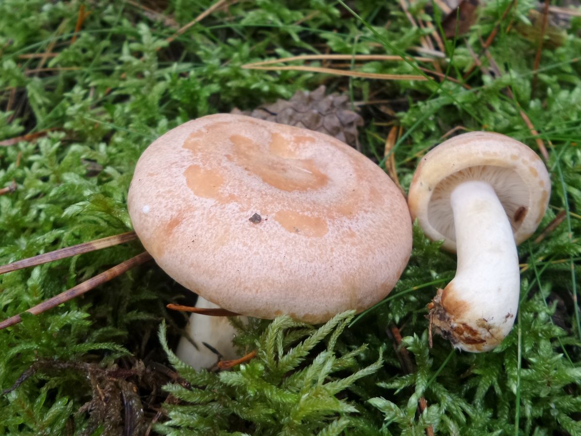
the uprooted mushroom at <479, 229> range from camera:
0.160 m
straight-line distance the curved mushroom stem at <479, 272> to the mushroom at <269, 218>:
0.058 m
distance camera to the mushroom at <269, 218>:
0.138 m
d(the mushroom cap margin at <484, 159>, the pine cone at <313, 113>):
0.072 m
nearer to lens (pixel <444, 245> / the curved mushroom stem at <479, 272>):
the curved mushroom stem at <479, 272>
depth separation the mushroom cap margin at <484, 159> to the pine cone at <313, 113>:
0.051 m
